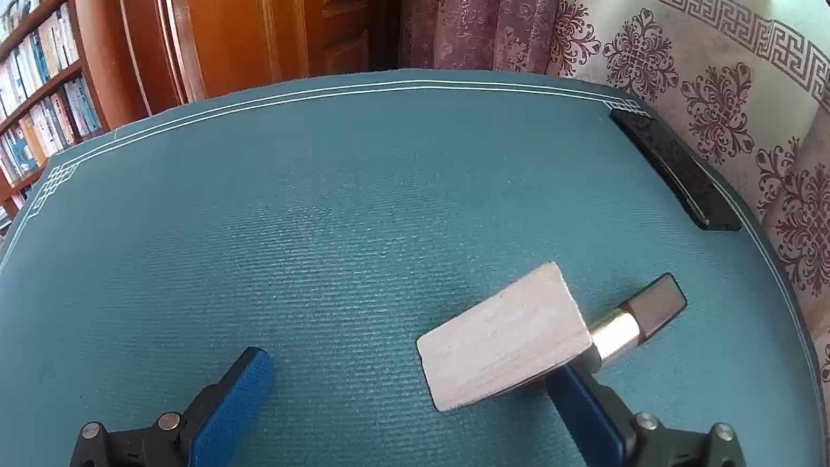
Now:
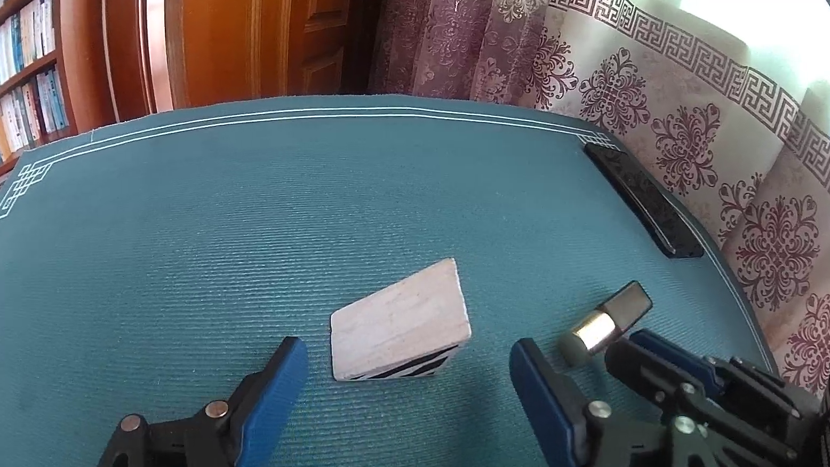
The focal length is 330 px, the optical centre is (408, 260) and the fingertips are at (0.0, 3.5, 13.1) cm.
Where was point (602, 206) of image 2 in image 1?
[632, 180]
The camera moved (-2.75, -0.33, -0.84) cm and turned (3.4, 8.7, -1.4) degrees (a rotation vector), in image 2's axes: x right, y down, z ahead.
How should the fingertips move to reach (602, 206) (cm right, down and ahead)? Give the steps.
Same point in image 1: (632, 180)
Lens distortion: too large to triangulate
Estimated depth ~ 25.3 cm
Right of the camera ~ 17.2 cm
Down from the camera ~ -4.8 cm
From the fingertips = (right, down, depth) - fingertips = (17.2, -4.8, 25.3) - (0.0, 3.5, 13.1) = (17.2, -8.3, 12.2) cm
Between the fingers? no
